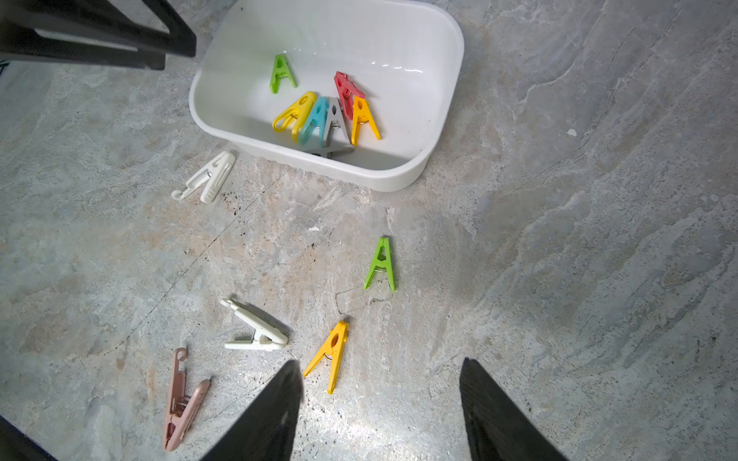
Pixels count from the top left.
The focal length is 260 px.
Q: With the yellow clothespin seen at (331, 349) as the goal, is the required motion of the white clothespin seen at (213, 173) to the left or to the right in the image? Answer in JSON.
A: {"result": "right"}
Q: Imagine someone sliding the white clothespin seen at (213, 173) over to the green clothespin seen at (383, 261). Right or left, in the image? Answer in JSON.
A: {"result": "right"}
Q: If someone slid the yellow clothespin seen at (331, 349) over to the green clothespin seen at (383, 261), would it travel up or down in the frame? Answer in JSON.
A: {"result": "up"}
